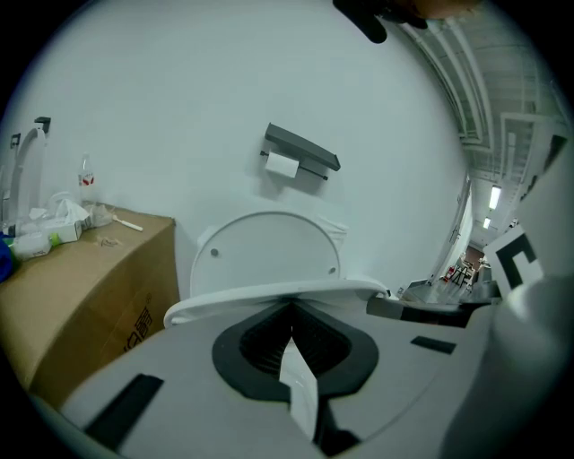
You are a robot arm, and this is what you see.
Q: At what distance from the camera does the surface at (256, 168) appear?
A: Seen from the camera, the surface at (256, 168) lies at a depth of 462 mm.
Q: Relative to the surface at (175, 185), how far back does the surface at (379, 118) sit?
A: Taking the surface at (175, 185) as the reference, the surface at (379, 118) is farther away by 87 mm.
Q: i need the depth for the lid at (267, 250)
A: From where the picture was taken, the lid at (267, 250) is about 264 mm away.
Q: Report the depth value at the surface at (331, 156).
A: The surface at (331, 156) appears at a camera distance of 473 mm.
